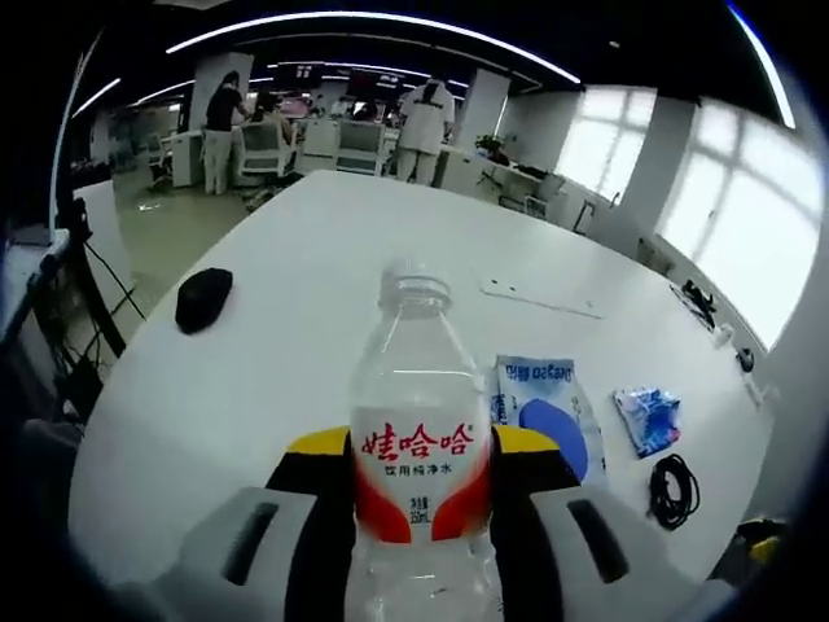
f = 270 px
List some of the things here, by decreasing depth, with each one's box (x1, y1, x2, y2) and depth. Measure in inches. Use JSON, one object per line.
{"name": "green potted plant", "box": [475, 135, 504, 159], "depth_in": 121.3}
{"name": "white office chair", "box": [538, 174, 569, 225], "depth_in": 109.0}
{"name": "white office chair", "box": [335, 121, 385, 176], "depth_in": 84.9}
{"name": "white office chair", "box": [238, 122, 297, 178], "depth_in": 71.8}
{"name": "blue and white packet", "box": [490, 355, 606, 486], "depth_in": 10.4}
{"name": "black computer mouse", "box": [175, 268, 233, 334], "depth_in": 9.0}

